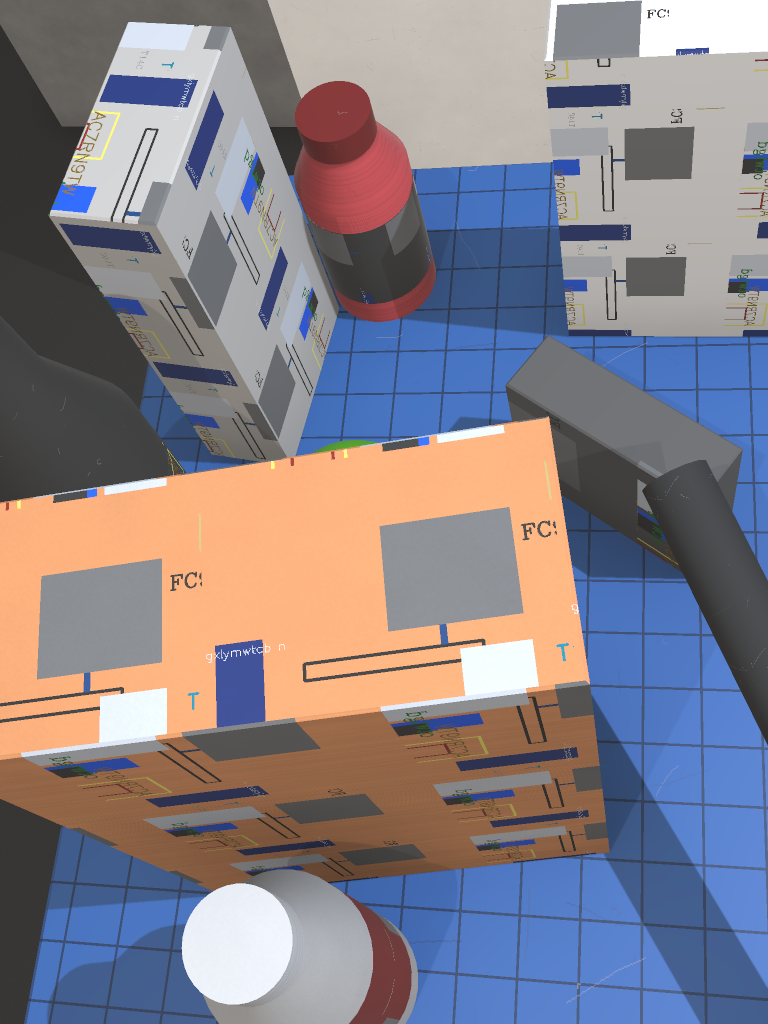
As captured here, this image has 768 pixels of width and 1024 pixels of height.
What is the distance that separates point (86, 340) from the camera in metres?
1.42

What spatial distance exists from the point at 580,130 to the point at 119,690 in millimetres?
259

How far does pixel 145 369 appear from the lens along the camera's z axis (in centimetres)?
139.2

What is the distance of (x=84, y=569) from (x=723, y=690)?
27.4 cm

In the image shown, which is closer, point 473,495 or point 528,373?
point 473,495

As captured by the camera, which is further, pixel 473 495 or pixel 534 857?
pixel 534 857

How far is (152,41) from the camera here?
1.386 ft

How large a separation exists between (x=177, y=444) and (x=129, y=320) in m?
0.11

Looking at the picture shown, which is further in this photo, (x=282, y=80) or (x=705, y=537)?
(x=282, y=80)

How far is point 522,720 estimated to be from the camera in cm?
27.9

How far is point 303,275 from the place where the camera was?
522 mm

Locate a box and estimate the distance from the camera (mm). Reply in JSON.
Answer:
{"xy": [201, 238], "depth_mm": 422}

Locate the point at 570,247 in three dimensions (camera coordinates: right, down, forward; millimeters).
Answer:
(73, -104, 486)

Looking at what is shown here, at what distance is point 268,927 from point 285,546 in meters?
0.11

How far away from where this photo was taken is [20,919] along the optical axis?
1161 millimetres

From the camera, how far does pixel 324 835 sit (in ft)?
1.25

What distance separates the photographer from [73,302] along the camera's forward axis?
1450mm

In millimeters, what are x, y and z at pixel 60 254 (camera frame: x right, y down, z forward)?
(-387, -308, 1483)
